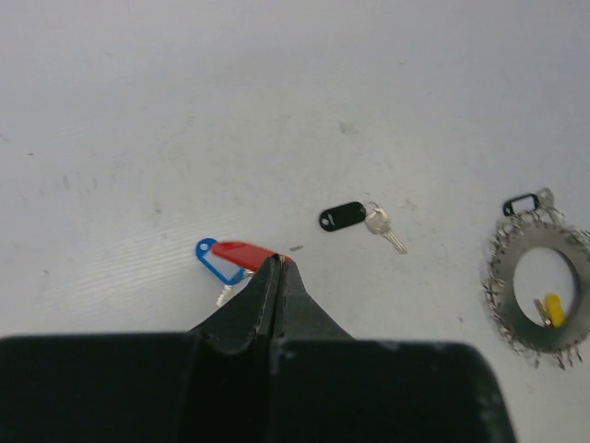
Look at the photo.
Ranking the point at (114, 30) and the point at (325, 40) by distance from the camera, which comes out farther?
=> point at (325, 40)
Ranking the point at (352, 268) and the point at (89, 322) by distance from the camera, which comes out farther?
=> point at (352, 268)
Ranking the point at (375, 202) and the point at (159, 258) by distance from the camera, which comes out farther?
=> point at (375, 202)
For this image, determine the depth of the point at (282, 137). (Unit: inches) Leave out the unit.
=> 13
need distance the point at (89, 322) to the point at (325, 40)
(Unit: inches) Leave out the unit.
=> 13
how far is the point at (282, 137) from the point at (159, 258) in real life
(Unit: inches) Leave out the unit.
=> 6
